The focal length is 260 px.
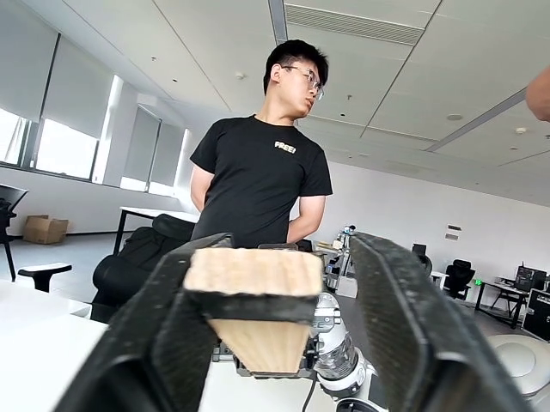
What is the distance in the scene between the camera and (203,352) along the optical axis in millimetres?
68

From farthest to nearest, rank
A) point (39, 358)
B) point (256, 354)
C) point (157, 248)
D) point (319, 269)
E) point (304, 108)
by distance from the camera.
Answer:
point (157, 248) > point (304, 108) > point (39, 358) > point (256, 354) > point (319, 269)

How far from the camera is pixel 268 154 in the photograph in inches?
37.42

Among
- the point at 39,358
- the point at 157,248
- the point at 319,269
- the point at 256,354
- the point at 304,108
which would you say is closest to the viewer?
the point at 319,269

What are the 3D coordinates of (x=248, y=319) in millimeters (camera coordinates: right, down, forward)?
(-10, 26, 71)

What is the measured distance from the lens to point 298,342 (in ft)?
0.296

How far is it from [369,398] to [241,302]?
364 millimetres

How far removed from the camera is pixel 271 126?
968mm

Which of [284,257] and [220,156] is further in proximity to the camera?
[220,156]

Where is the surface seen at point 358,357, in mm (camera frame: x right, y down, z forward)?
(100, 182, 354)

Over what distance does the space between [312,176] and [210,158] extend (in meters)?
0.395

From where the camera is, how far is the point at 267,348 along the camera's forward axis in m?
0.091

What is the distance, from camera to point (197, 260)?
72 mm

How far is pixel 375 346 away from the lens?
0.236 ft

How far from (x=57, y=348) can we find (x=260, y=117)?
0.894 meters

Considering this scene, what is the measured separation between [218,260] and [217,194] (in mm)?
935

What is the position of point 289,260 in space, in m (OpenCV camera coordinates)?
(0.001, 0.010, 0.072)

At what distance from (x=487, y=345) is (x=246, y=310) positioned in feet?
0.169

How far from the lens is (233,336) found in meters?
0.082

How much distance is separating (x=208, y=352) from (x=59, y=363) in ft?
2.158

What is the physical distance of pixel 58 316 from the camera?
678 mm

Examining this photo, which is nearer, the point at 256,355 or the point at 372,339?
the point at 372,339

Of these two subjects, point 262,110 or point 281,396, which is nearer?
point 281,396
